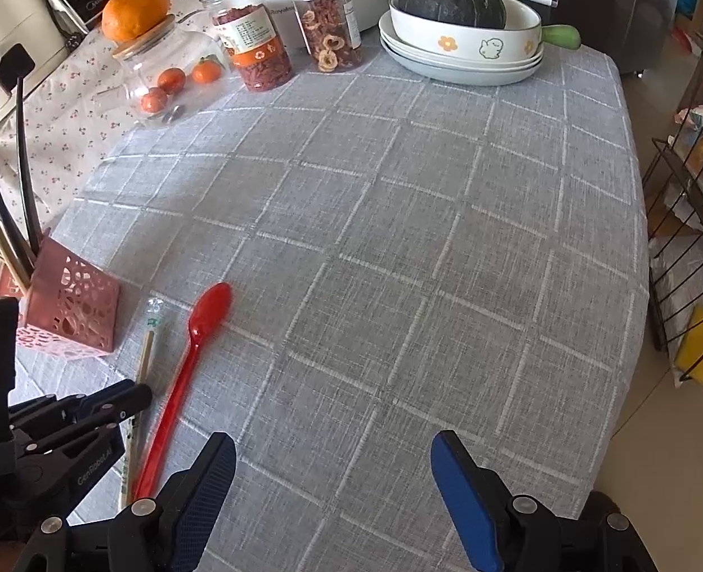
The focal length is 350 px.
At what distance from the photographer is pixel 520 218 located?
0.225 meters

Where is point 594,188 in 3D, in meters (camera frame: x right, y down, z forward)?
(0.196, -0.089, 0.225)

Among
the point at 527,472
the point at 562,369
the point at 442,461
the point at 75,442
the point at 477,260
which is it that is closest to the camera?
the point at 442,461

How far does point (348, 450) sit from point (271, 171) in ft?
0.740

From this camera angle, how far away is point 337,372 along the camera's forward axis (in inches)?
7.93

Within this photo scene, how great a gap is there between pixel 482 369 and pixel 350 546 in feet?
0.423

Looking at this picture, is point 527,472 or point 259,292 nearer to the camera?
point 527,472

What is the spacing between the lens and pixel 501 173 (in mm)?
243

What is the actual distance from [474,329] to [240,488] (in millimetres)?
175

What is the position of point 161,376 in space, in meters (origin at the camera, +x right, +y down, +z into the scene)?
(-0.139, 0.061, 0.221)

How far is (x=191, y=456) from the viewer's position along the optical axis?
0.193m

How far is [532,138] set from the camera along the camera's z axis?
0.833ft

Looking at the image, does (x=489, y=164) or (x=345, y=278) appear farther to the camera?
(x=489, y=164)

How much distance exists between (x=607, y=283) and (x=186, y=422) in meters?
0.307

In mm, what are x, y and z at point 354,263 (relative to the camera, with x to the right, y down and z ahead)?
(2, -15, 231)

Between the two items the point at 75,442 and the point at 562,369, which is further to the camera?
the point at 562,369

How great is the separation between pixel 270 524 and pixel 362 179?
248 mm

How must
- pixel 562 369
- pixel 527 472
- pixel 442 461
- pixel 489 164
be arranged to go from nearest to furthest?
1. pixel 442 461
2. pixel 527 472
3. pixel 562 369
4. pixel 489 164

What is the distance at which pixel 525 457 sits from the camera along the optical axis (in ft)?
0.529

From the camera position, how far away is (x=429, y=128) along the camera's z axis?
0.272 meters

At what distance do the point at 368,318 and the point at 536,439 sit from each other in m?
0.126

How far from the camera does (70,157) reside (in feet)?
1.524

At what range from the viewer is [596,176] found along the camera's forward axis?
0.229 metres
